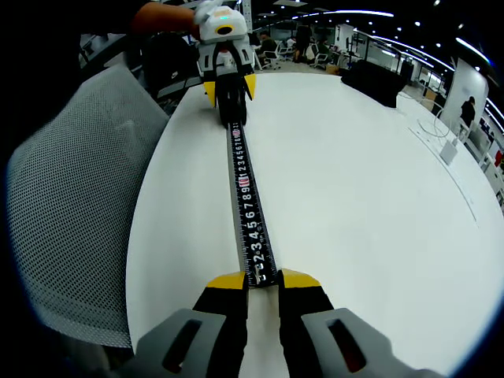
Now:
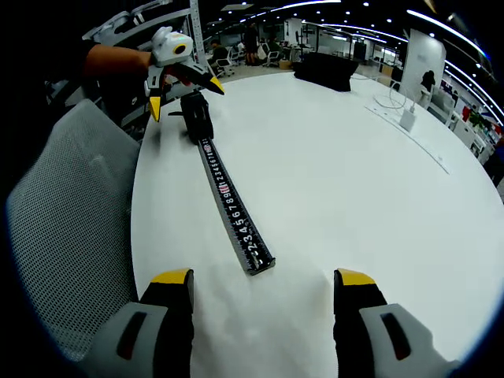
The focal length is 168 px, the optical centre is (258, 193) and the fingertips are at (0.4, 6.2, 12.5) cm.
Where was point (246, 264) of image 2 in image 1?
[246, 277]
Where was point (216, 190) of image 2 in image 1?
[234, 182]
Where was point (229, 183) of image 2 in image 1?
[251, 175]
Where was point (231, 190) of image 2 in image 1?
[252, 184]
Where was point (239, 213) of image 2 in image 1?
[253, 214]
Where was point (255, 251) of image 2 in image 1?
[261, 264]
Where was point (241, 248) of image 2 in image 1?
[245, 256]
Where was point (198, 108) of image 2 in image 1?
[234, 89]
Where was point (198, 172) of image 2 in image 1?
[220, 157]
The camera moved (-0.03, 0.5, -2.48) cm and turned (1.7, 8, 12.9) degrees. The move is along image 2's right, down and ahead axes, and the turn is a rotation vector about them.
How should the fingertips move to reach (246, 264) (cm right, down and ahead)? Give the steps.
In image 1: (246, 277)
Lens distortion: small
With the camera's turn undone = (246, 277) rotated by (-1.7, -8, -12.9) degrees = (242, 288)
Disparity in y = 288 − 264 = 24 px
Pixels from centre = 288 − 193 = 95 px
Depth = (focal length × move down − pixels from centre × move ahead) / disparity = (168 × 0.5 − 95 × (-2.48)) / 24 = (84 − (-235.6)) / 24 = 319.6 / 24 = 13.3 cm
Right of the camera ≈ -1.0 cm
Down from the camera ≈ 6.1 cm
Offset = (right, down, depth) − fingertips = (-1.0, 6.1, 13.3) − (0.4, 6.2, 12.5) = (-1.4, -0.1, 0.8) cm
Between the fingers? maybe
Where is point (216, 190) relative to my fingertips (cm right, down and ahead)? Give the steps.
In image 1: (234, 182)
Lens distortion: small
With the camera's turn undone = (234, 182) rotated by (-1.7, -8, -12.9) degrees = (208, 195)
Disparity in x = 208 − 216 = -8 px, too small to triangulate
Depth by eye ≈ 19.5 cm
Right of the camera = (x − centre x) × depth / focal length = (216 − 258) × 19.5 / 168 = -4.9 cm
Down from the camera = (y − centre y) × depth / focal length = (190 − 193) × 19.5 / 168 = -0.3 cm
Offset = (right, down, depth) − fingertips = (-4.9, -0.3, 19.5) − (0.4, 6.2, 12.5) = (-5.3, -6.5, 7.0) cm
Between the fingers? no
